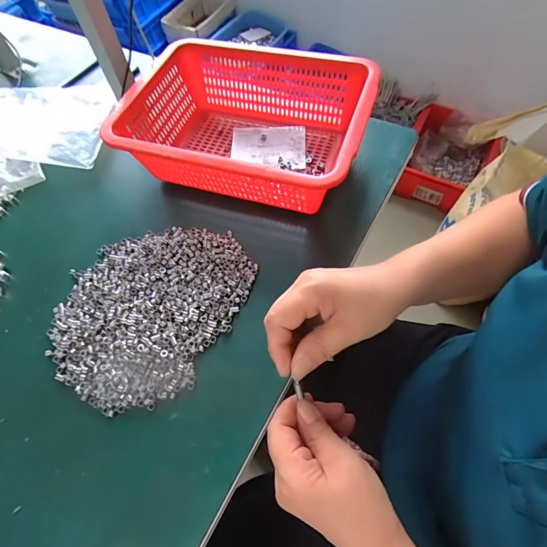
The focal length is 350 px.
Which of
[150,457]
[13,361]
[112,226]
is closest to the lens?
[150,457]

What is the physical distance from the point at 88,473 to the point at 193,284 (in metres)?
0.21

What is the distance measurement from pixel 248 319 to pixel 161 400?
0.12 metres

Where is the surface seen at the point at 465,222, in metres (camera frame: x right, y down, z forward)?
(0.192, -0.052, 0.350)

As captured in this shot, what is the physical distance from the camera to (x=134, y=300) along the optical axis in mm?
404

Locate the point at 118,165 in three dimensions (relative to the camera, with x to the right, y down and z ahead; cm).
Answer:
(-23.4, -16.4, 52.8)

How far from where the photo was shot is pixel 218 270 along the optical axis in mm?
415

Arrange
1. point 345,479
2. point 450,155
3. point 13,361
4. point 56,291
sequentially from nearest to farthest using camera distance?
point 345,479 → point 13,361 → point 56,291 → point 450,155

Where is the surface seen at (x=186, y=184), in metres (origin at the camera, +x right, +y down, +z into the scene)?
(-0.120, -0.124, 0.485)

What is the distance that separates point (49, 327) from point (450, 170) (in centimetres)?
155.9

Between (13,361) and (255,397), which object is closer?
(255,397)

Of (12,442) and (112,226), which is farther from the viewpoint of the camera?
(112,226)

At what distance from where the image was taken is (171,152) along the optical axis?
397mm

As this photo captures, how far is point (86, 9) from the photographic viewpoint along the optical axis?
1.531 ft

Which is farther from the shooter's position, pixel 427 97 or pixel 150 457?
pixel 427 97

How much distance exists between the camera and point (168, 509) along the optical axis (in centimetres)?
31.3

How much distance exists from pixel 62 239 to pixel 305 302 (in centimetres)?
39.5

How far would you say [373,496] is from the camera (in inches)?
9.90

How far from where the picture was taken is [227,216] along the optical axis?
45.9cm

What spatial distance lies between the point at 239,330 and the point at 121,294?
0.15m

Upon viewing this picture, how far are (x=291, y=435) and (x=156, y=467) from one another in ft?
0.48

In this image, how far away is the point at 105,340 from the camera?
384 millimetres

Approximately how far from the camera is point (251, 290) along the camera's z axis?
41.0cm
